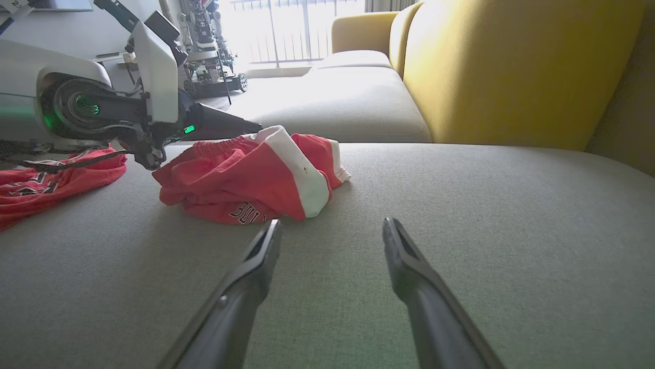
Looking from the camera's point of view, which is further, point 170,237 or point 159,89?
point 170,237

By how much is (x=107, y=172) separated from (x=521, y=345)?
54.2cm

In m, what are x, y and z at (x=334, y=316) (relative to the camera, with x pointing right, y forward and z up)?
(0.005, 0.191, -0.100)

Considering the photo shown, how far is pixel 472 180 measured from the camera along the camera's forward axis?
0.33 meters

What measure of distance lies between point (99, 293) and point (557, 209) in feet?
1.55

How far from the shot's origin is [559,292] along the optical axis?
0.20 m

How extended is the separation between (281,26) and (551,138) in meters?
3.61

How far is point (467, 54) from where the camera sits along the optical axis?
494 mm

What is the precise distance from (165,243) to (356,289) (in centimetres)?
20.4

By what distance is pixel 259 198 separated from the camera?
24.3 centimetres

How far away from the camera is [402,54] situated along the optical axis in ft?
4.73

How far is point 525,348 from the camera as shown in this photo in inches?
6.54

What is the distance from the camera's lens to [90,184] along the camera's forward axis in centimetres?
36.4

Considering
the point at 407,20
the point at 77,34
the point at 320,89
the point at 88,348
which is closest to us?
the point at 88,348

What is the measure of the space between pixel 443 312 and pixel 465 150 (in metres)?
0.41

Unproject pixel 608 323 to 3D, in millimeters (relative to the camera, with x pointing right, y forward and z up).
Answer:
(206, 173, -102)

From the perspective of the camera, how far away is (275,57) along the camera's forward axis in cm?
353.9

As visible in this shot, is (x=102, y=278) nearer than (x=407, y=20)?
Yes

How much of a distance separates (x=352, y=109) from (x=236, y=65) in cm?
260.7

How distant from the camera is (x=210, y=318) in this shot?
6.2 centimetres

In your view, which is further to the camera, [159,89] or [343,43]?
[343,43]

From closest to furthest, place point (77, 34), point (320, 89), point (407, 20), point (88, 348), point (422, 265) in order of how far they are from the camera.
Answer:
point (422, 265)
point (88, 348)
point (320, 89)
point (407, 20)
point (77, 34)

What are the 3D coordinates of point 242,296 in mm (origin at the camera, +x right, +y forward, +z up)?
(-24, 70, -31)
